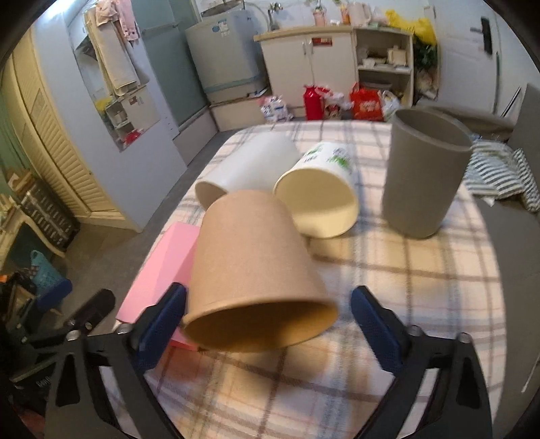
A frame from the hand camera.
**If I'm looking through this camera, how far away is pixel <174, 118>? No need to be exact. Tell me briefly.**
Estimated at 1281 mm.

**is pixel <292, 343> more distant from the lens than pixel <349, 99>**
No.

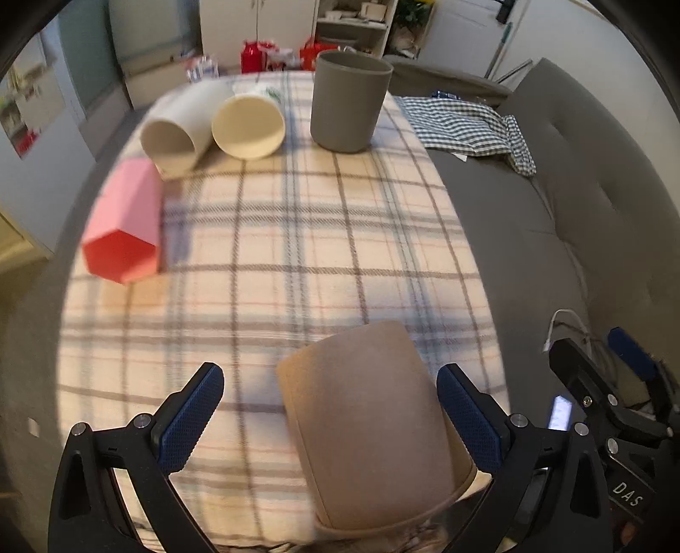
**If I'm looking through this camera, how far away is pixel <477, 409>? No need to be exact. Tell me briefly.**
Estimated at 72 mm.

**is pixel <132, 382> more distant from the lens than pixel <404, 112>**
No.

